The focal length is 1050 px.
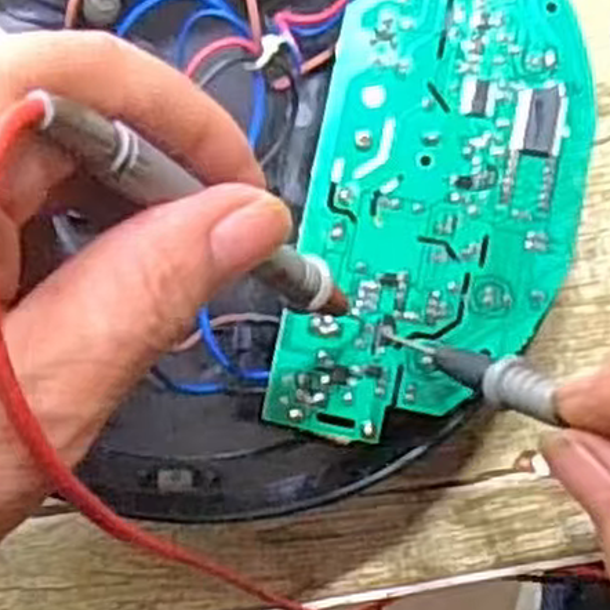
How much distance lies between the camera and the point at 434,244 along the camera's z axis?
29.6 centimetres

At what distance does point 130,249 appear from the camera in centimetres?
17.9

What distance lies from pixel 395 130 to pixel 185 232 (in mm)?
129

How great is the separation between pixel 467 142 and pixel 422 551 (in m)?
0.123

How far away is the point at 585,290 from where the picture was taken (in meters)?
0.340

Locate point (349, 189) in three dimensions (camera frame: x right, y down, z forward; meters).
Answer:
(0.012, -0.032, 0.298)

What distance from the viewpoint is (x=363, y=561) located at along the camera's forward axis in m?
0.321

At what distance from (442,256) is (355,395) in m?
0.046

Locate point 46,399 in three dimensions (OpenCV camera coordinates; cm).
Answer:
(-4.0, 1.5, 15.7)

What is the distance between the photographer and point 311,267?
0.245m

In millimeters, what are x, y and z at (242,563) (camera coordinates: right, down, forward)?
(-19, 79, 315)

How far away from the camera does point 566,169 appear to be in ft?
0.980

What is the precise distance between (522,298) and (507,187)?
0.103 feet

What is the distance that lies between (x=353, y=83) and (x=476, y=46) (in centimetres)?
3.6

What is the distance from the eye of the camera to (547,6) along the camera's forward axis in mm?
306

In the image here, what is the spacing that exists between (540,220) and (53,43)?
6.70 inches

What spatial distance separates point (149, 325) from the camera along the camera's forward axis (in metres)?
0.176

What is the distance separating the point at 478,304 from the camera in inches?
11.56
